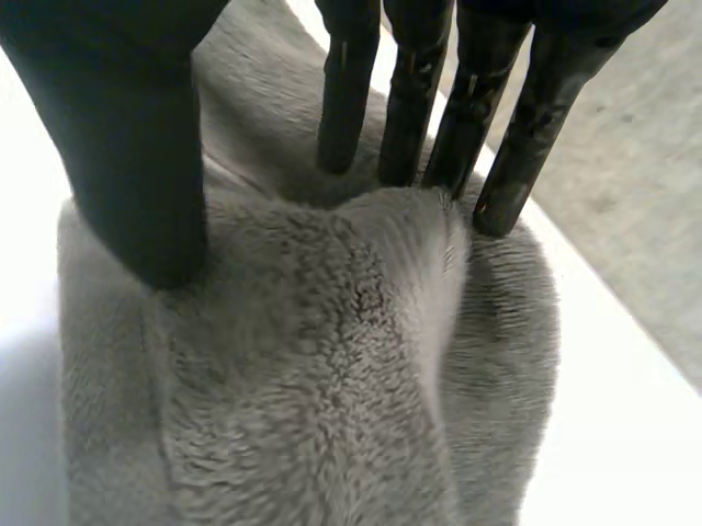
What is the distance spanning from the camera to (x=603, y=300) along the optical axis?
59.8 cm

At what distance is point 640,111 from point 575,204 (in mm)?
150

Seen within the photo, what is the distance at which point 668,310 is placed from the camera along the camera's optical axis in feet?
2.02

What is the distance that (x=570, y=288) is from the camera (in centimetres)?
53.8

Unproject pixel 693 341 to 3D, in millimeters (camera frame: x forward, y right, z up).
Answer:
(604, 489, -116)

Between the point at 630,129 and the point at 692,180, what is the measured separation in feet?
0.34

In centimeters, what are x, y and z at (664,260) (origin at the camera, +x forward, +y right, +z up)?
(60.9, 45.1, -0.1)

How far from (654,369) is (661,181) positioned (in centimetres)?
26.0

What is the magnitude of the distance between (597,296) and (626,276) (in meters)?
0.09

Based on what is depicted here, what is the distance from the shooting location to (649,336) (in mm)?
624

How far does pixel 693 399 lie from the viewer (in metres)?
0.57

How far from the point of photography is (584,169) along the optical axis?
65.0cm

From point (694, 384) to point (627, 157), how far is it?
13.28 inches

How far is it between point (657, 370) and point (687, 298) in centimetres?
13.4

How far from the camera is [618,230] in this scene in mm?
636

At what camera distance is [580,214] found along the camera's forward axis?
2.173 feet

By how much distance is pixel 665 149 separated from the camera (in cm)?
58.8

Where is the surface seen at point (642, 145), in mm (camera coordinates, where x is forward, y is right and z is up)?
(602, 415, 161)
